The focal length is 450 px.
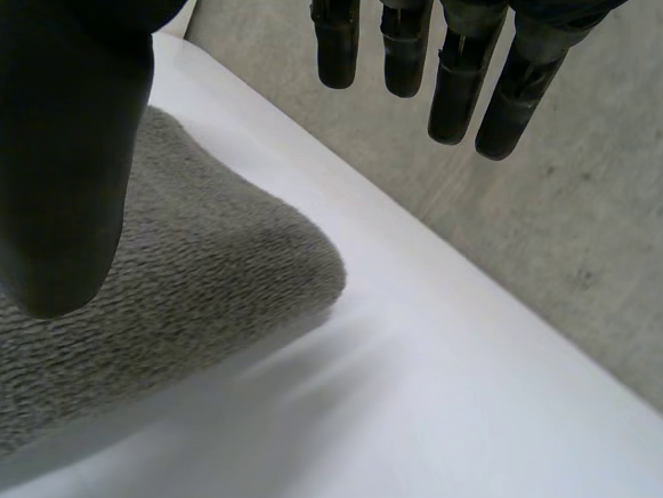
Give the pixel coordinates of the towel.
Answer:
(184, 292)

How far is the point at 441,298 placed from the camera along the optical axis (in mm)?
476

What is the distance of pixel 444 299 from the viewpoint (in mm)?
477

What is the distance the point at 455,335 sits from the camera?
42.6cm

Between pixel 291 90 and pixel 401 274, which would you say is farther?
pixel 291 90

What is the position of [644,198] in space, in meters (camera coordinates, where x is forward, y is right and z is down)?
(0.512, 0.350, -0.057)

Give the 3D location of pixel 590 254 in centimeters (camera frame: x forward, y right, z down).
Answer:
(54.6, 31.0, 0.6)

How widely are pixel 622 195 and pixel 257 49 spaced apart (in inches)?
23.27

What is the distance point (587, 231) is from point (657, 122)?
134mm

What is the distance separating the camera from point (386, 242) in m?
0.53

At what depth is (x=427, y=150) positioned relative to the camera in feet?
2.08

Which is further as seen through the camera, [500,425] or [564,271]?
[564,271]

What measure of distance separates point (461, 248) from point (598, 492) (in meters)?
0.34

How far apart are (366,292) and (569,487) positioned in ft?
0.69

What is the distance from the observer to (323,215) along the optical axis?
19.92 inches

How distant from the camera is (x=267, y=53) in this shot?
757 mm

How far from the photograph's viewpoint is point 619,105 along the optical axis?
1.683 feet
